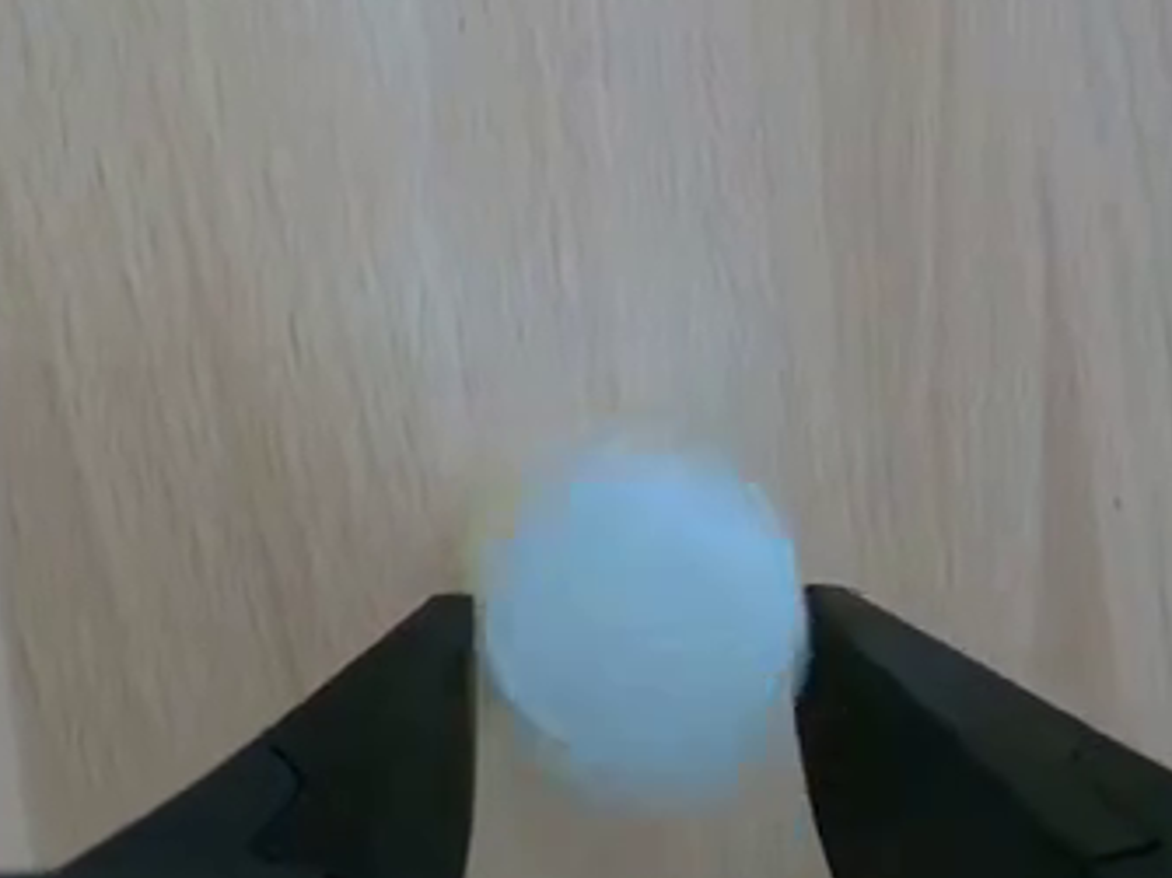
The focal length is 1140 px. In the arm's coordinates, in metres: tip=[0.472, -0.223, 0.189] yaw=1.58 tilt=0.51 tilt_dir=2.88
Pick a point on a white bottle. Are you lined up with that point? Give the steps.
White bottle: pixel (645, 624)
Where the gripper would land: (634, 642)
Gap right in the picture ≈ -0.004 m
Gap up in the picture ≈ 0.002 m
Picture right, in the arm's axes = (cos(yaw), sin(yaw)) = (cos(1.58), sin(1.58)) = (-0.009, 1.000)
Picture up, in the arm's axes = (-sin(yaw), cos(yaw)) = (-1.000, -0.009)
Move = gap right · picture right + gap up · picture up = -0.004 · (-0.009, 1.000) + 0.002 · (-1.000, -0.009) = (-0.002, -0.004) m
Goal = tip + move = (0.472, -0.223) + (-0.002, -0.004) = (0.470, -0.227) m
Length of the move = √((-0.002)² + (-0.004)²) = 0.004 m
Lined up (within 0.02 m)? 0.004 < 0.02, so yes
